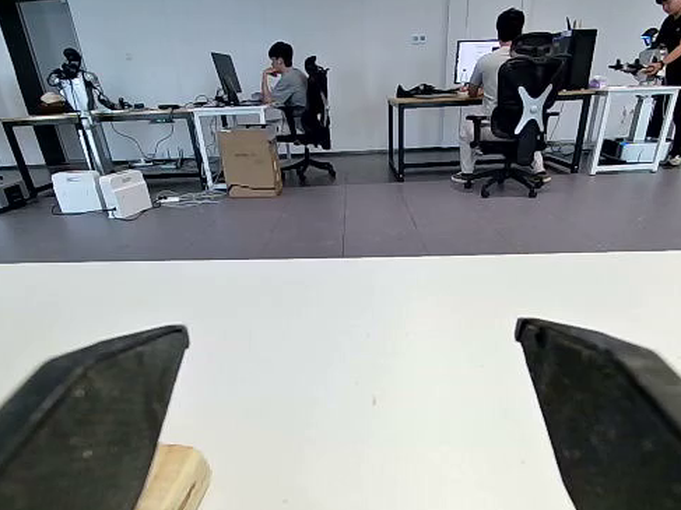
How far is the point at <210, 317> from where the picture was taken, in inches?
12.7in
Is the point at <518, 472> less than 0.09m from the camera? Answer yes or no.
No
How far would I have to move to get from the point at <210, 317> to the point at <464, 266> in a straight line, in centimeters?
21.6cm
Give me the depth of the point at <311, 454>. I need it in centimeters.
19.7cm
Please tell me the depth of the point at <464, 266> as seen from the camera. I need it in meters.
0.369m
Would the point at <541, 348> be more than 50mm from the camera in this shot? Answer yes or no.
Yes
